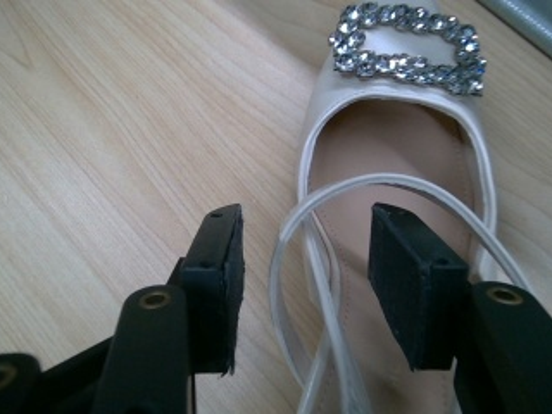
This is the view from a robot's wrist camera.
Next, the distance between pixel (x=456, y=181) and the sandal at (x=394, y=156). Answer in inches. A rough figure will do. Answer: 1
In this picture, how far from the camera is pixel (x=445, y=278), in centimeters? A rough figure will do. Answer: 7
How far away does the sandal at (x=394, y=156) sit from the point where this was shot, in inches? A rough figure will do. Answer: 7
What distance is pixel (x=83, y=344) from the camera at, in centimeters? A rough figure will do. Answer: 17
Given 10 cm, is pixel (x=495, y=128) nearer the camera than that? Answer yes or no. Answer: No
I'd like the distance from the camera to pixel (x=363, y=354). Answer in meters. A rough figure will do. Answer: 0.16
